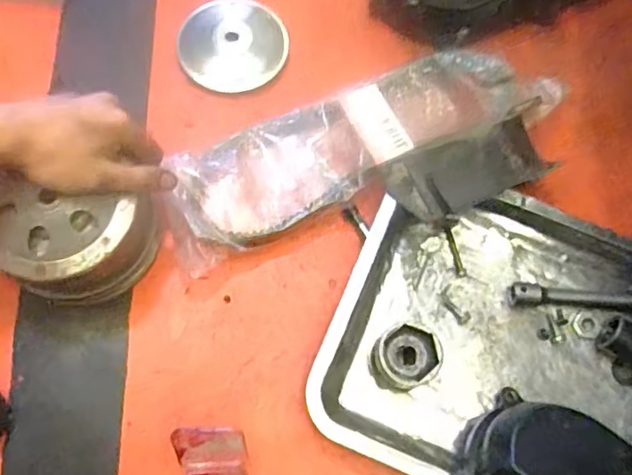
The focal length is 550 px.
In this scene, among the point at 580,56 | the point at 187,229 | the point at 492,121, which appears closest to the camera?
the point at 187,229

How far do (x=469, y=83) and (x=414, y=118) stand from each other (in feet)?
0.23

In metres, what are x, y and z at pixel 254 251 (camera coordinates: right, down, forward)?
(-0.056, 0.013, 0.505)

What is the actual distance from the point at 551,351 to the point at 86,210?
1.367 ft

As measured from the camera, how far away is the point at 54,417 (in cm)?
45.8

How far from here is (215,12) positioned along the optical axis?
0.58m

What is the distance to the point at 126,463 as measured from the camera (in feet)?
1.47

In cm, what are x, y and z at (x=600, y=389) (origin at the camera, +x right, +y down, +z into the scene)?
(25.4, 13.6, 49.0)

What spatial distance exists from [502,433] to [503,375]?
7.6cm

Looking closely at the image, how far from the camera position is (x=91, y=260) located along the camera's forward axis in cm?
41.8

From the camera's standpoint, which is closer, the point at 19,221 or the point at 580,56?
the point at 19,221

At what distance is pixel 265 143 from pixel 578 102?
0.35 m

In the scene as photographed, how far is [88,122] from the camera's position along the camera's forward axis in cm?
41.0

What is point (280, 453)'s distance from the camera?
0.45 m

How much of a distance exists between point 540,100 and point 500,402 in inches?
11.31

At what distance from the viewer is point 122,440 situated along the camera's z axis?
452 millimetres

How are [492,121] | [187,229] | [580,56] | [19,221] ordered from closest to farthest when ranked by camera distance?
[19,221], [187,229], [492,121], [580,56]

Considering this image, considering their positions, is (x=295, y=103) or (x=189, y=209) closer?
(x=189, y=209)

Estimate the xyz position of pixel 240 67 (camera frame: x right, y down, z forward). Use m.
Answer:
(-0.078, -0.176, 0.568)

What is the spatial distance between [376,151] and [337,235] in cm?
8.7

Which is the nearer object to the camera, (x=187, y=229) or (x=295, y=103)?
(x=187, y=229)

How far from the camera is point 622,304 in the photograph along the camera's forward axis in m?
0.50

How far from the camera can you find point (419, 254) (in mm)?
519
